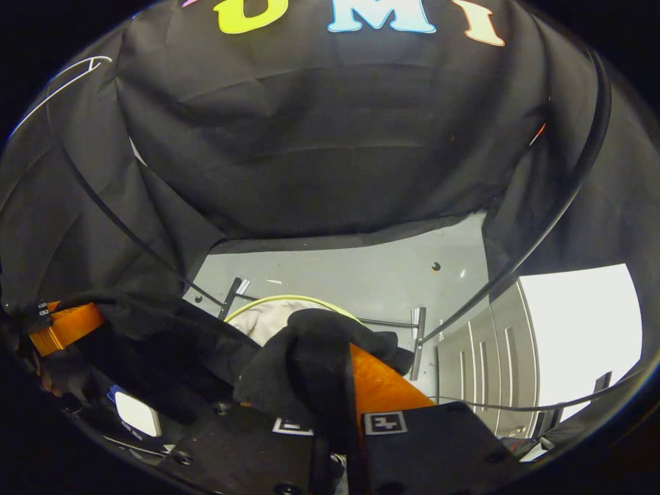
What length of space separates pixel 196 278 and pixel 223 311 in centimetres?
35.7

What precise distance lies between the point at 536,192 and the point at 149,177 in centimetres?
169.3

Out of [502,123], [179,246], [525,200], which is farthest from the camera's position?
[179,246]

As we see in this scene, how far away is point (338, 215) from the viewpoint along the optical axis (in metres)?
1.046

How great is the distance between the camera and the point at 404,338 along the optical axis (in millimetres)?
833

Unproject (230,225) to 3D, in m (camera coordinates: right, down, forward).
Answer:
(-0.507, -0.125, 1.119)

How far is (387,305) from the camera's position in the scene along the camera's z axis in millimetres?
948

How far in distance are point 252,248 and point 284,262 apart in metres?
0.212

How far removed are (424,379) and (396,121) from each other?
1035 mm

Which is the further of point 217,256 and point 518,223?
point 217,256

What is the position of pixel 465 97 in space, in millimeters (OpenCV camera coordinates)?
(450, -576, 533)

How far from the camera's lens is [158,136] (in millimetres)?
662

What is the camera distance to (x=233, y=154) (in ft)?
2.552

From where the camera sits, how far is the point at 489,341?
38.3cm

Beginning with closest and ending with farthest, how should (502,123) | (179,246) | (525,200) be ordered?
(502,123) < (525,200) < (179,246)

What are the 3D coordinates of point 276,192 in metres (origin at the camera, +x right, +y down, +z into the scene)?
(-0.222, -0.259, 0.940)

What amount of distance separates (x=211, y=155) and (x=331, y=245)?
2.407ft

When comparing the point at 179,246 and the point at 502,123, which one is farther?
the point at 179,246

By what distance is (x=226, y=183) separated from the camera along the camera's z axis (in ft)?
2.942

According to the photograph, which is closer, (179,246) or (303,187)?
(303,187)

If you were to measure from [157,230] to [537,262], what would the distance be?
5.722 ft

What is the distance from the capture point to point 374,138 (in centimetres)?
72.4

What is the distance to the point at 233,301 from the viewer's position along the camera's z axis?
1079 millimetres
